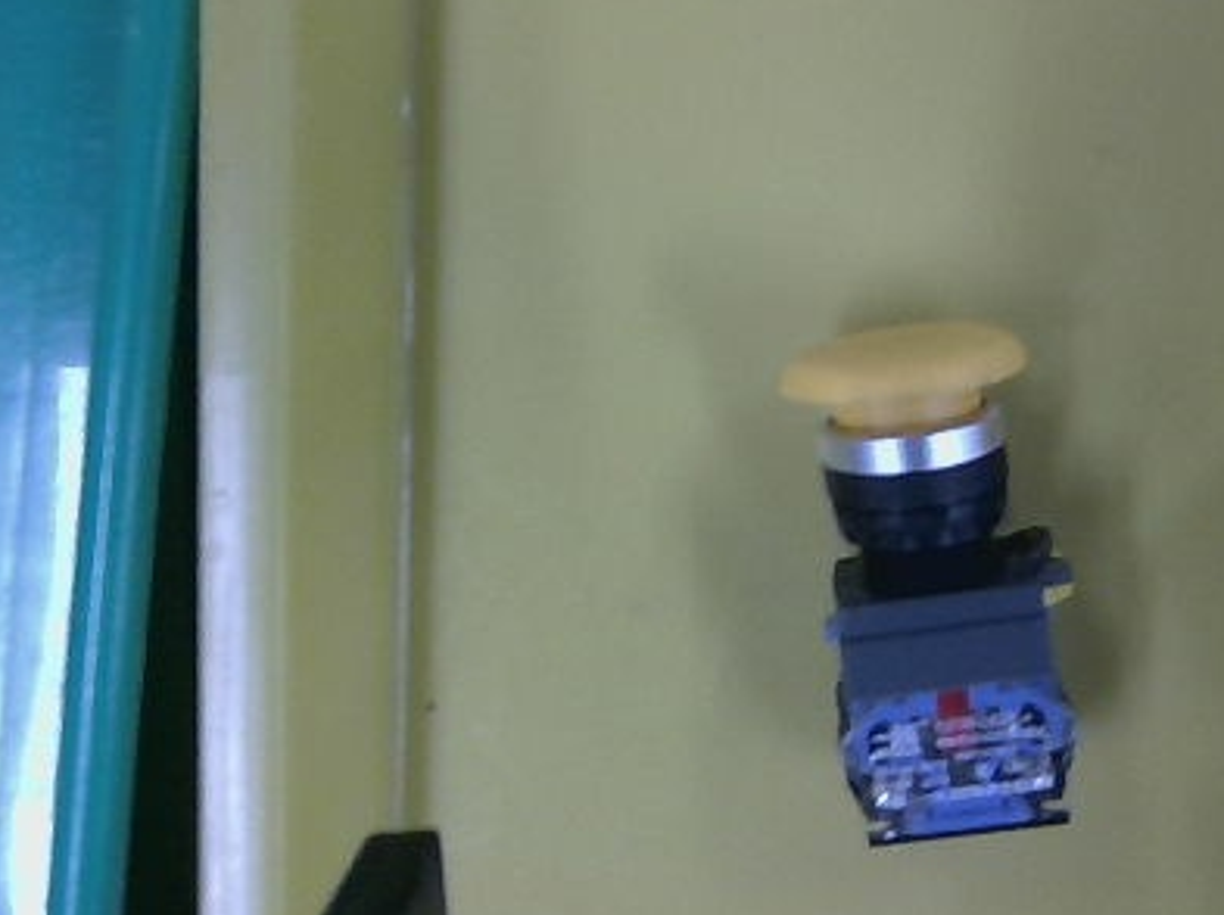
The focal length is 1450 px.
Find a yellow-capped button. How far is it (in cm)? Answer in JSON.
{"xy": [910, 378], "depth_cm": 21.8}
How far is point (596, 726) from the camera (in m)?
0.255
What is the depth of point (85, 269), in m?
0.252
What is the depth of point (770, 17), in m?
0.243
